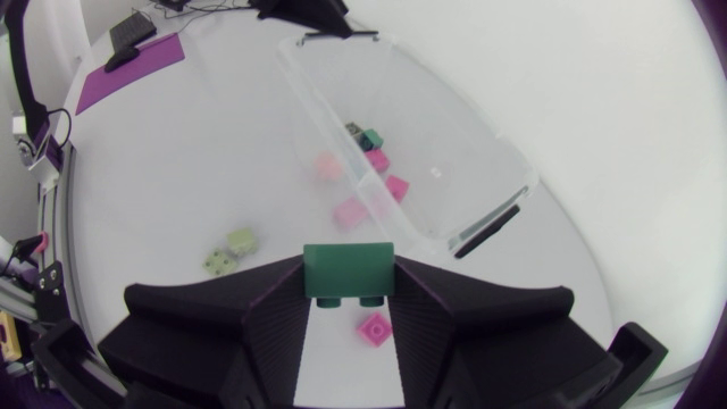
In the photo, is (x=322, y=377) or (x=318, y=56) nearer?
(x=322, y=377)

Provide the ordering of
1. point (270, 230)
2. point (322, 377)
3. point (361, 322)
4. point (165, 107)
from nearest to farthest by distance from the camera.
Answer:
point (322, 377) < point (361, 322) < point (270, 230) < point (165, 107)

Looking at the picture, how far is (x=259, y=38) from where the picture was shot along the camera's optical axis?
58.7cm

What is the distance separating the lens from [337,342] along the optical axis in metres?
0.260

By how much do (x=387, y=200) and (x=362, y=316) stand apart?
7.36 inches

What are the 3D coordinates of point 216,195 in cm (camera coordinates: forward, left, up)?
(32.6, 19.1, -0.6)

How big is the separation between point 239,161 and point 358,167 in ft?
0.850

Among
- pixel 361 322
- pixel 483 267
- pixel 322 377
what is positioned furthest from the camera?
pixel 483 267

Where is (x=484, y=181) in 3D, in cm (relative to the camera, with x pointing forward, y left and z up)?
(27.6, -15.4, 1.2)

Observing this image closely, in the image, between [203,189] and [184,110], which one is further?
[184,110]

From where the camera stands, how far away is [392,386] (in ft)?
0.781

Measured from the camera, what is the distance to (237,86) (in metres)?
0.458

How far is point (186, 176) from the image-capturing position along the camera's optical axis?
330 millimetres

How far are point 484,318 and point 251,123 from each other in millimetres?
444

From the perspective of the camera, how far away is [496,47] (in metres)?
0.454

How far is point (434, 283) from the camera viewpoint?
62mm

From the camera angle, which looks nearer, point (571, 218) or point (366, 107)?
point (366, 107)

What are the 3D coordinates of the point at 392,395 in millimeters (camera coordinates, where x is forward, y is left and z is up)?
(231, -46, -240)

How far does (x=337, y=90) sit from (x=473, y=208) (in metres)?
0.250

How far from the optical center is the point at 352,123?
1.372ft

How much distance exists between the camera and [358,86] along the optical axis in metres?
0.371

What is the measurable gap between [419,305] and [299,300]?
4.1cm

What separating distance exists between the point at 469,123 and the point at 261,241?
0.292m
